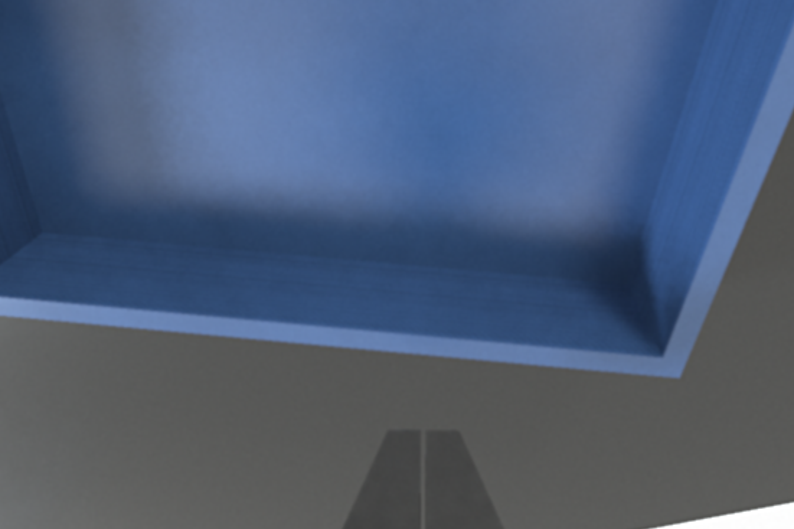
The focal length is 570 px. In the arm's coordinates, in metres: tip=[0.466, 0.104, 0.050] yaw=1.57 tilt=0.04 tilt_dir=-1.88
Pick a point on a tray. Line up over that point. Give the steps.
Tray: pixel (372, 129)
Going straight down, the gripper lands at: (430, 291)
Gap right in the image ≈ -0.012 m
Gap up in the image ≈ 0.043 m
Image right, in the arm's axes = (cos(yaw), sin(yaw)) = (cos(1.57), sin(1.57)) = (0.001, 1.000)
Image up, in the arm's axes = (-sin(yaw), cos(yaw)) = (-1.000, 0.001)
Move = gap right × image right + gap up × image up = -0.012 × (0.001, 1.000) + 0.043 × (-1.000, 0.001) = (-0.043, -0.012) m
New position = tip + move = (0.466, 0.104) + (-0.043, -0.012) = (0.423, 0.092) m
Length of the move = √((-0.043)² + (-0.012)²) = 0.045 m
Lined up already (within 0.02 m)? 0.045 ≥ 0.02, so no
